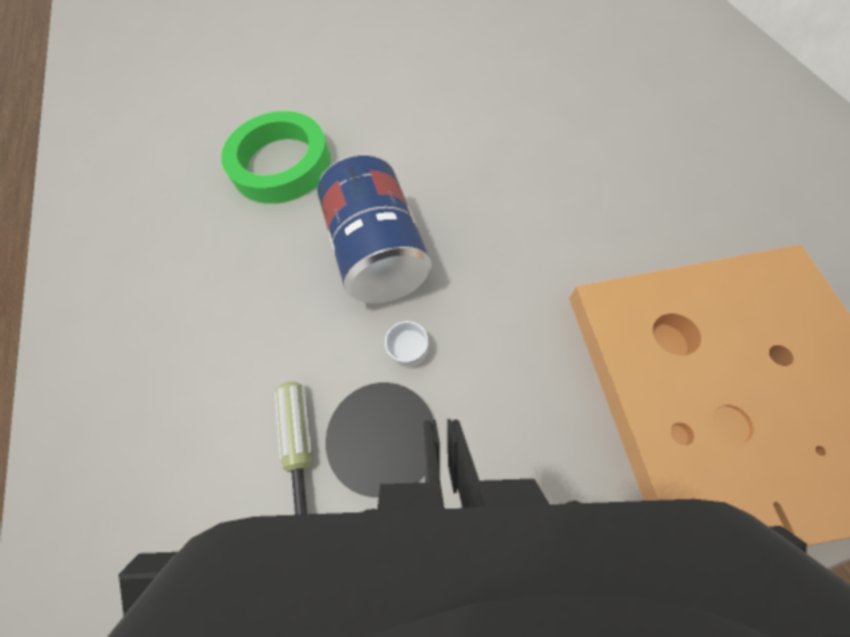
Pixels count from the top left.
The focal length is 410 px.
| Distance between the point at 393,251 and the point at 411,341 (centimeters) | 8 |
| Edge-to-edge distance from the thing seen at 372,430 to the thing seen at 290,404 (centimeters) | 1 |
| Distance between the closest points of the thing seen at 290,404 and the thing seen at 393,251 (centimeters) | 8 |
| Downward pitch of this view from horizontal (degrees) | 65 |
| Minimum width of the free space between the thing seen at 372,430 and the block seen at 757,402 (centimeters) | 13 |
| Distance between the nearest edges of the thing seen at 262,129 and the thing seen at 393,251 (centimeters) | 5 |
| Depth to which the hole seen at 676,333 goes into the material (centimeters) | 2 |
